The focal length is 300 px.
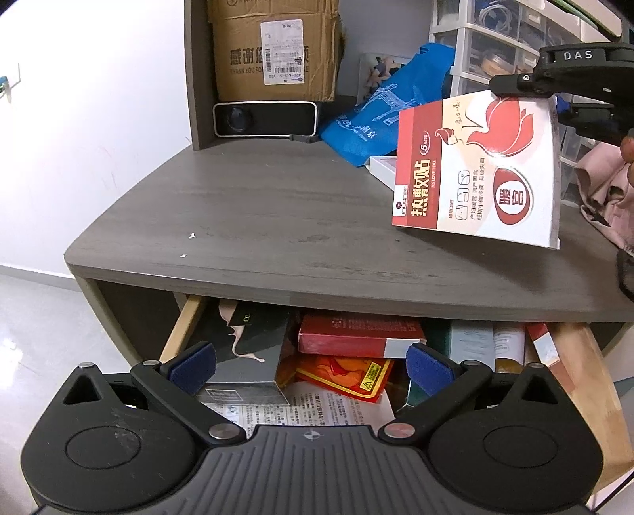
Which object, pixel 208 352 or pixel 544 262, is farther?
pixel 544 262

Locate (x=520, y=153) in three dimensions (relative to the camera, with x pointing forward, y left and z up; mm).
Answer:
(158, -146, 85)

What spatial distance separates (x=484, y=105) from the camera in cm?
17.7

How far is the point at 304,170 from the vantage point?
1.352ft

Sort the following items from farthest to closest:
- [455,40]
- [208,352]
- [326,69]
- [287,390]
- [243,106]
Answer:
[243,106] → [326,69] → [455,40] → [287,390] → [208,352]

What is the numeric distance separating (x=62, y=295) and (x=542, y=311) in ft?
5.934

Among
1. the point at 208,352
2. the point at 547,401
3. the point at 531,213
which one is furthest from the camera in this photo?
the point at 531,213

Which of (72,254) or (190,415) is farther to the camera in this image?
(72,254)

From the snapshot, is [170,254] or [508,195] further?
[170,254]

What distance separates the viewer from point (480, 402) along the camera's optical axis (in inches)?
3.12

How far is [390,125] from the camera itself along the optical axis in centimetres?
44.8

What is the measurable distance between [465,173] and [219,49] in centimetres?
49.4

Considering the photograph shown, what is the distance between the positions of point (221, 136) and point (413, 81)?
0.394 m

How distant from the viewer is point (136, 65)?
0.556 meters

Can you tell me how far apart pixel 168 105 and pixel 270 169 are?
1.664 feet

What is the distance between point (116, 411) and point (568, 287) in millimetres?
379

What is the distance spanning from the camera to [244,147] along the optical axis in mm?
495

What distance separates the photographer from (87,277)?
247mm

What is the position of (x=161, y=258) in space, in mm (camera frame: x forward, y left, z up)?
(250, 140, 16)

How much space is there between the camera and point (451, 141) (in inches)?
8.41

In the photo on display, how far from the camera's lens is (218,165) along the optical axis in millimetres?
427

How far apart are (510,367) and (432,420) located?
0.250 m

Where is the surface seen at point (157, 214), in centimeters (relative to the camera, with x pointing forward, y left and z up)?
(30.9, 18.1, 7.0)
